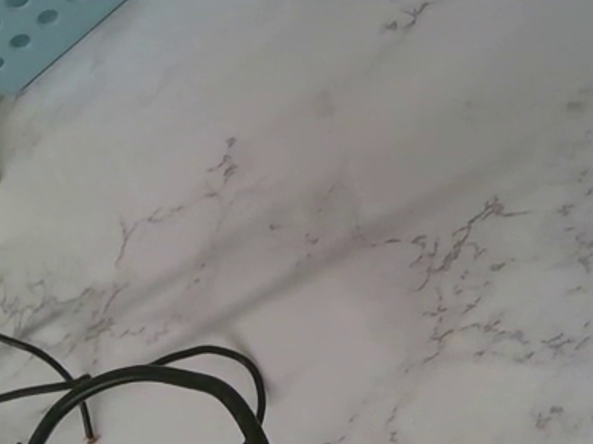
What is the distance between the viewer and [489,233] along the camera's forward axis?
0.188 metres

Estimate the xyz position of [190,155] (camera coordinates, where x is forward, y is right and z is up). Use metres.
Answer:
(0.230, -0.039, 0.024)

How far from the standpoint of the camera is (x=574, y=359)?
17.5 centimetres

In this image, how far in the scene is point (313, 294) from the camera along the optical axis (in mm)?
205

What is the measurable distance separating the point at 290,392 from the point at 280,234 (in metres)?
0.053

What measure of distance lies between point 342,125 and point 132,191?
0.085 m

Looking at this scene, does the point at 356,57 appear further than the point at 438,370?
Yes

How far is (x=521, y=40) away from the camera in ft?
0.633

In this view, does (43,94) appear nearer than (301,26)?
No

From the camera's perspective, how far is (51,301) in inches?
9.61

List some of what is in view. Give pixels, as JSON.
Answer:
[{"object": "black cable", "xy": [154, 373]}]

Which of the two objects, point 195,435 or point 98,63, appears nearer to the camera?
point 195,435

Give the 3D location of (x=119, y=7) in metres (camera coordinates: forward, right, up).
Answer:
(0.251, -0.071, 0.086)

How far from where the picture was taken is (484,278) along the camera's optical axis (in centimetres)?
18.6

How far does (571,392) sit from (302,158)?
0.356ft

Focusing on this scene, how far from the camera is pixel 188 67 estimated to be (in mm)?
235

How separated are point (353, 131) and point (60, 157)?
123 millimetres

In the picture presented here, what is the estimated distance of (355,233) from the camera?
203 millimetres
